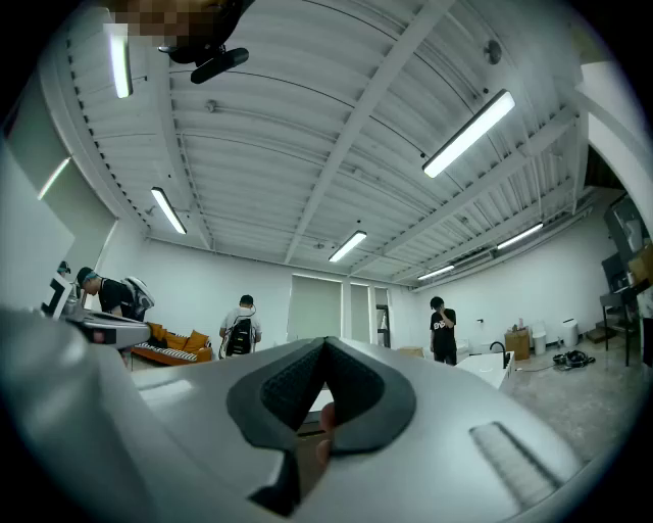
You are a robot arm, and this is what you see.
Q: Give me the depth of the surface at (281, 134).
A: Around 123.5 cm.
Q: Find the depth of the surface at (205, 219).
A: Its depth is about 238.4 cm.
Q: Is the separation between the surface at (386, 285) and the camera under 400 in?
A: Yes
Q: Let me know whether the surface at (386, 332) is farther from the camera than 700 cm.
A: No
